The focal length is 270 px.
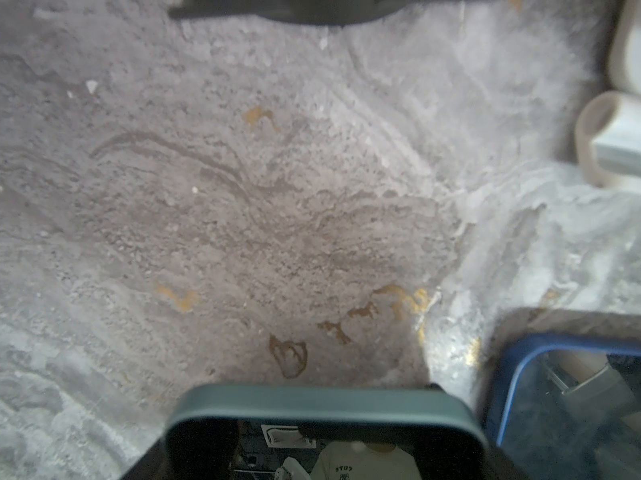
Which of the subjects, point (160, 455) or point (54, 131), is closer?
point (160, 455)

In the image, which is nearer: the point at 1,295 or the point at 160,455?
the point at 160,455

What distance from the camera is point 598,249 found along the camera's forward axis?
8.5 centimetres

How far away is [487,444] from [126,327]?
0.380 ft

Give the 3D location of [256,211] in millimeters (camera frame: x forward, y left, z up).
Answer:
(87, 21, 8)

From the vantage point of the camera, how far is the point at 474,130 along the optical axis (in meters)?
0.081

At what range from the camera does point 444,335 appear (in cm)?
9.1

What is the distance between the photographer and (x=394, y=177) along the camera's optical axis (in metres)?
0.084

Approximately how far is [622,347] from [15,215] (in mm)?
199

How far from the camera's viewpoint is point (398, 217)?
8.6 cm

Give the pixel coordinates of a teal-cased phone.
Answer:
(326,432)

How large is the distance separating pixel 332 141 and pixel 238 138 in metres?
0.029

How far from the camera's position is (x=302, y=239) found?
8.8cm

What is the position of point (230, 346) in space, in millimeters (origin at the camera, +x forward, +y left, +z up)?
(95, 32, -36)

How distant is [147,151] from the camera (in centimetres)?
8.6

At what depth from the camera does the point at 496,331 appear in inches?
3.56

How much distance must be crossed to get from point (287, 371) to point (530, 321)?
3.33 inches
